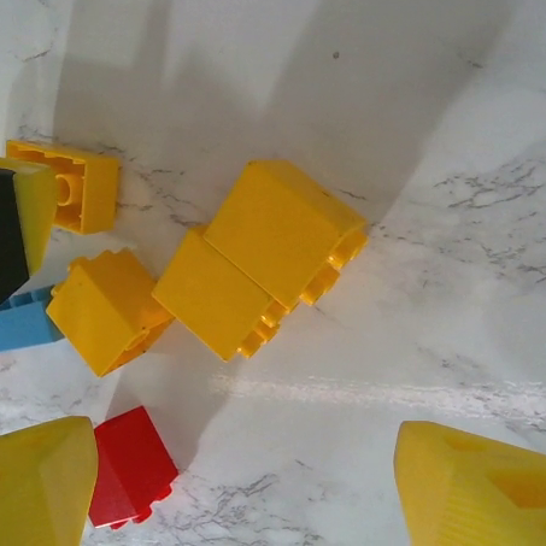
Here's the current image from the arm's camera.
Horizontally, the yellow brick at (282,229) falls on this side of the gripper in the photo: right
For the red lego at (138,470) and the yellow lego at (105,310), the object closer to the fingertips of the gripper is the yellow lego.
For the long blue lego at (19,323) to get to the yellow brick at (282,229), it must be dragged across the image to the right.
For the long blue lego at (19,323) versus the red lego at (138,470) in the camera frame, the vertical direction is up.
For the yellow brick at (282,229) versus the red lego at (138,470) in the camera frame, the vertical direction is up.
